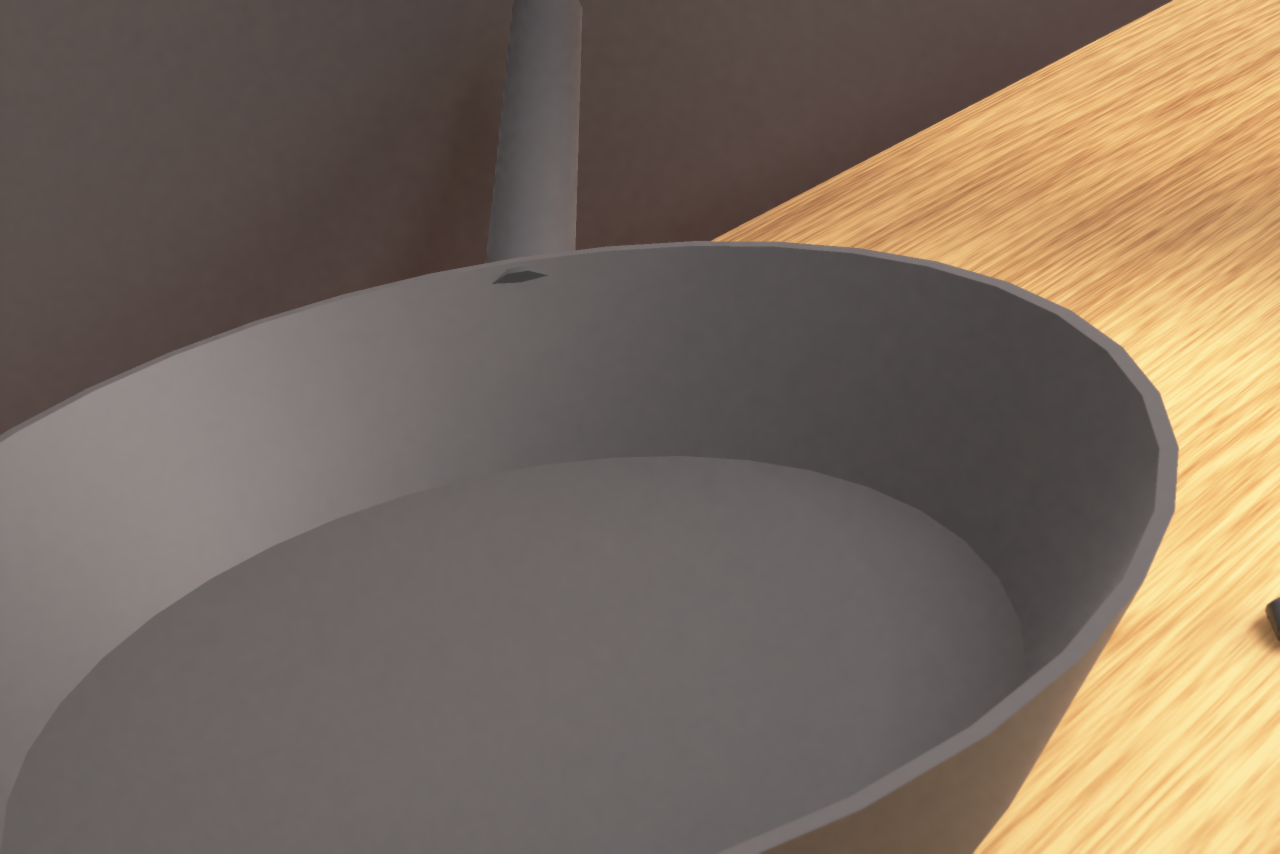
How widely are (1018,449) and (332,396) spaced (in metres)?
0.16

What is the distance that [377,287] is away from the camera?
1.426 ft

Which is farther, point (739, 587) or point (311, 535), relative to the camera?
point (311, 535)

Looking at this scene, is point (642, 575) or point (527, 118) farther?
point (527, 118)

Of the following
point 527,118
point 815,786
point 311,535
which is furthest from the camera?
point 527,118

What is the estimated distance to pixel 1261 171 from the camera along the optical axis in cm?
53.7

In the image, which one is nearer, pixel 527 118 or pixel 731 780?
pixel 731 780

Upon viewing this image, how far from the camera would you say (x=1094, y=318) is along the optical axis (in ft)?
1.52

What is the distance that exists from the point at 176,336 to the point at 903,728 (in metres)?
0.30

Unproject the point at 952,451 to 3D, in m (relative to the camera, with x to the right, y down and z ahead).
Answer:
(0.062, 0.005, 0.375)

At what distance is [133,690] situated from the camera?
0.37 meters

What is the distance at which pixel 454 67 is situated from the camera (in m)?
0.59

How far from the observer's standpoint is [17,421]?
1.671 ft

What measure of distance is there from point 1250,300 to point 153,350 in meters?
0.30

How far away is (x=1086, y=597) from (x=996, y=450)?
0.214 feet

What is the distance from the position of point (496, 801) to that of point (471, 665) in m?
0.04

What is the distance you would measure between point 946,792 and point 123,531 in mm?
214

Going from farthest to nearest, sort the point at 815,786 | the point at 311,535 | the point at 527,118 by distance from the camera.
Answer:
the point at 527,118
the point at 311,535
the point at 815,786

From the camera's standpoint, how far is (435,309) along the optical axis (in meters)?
0.43

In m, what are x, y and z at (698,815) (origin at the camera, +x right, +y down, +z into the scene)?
(0.009, 0.062, 0.301)

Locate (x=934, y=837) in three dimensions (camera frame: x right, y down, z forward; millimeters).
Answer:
(40, 56, 256)

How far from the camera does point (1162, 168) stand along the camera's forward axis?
55.3 centimetres

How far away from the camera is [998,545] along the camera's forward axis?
0.35 meters
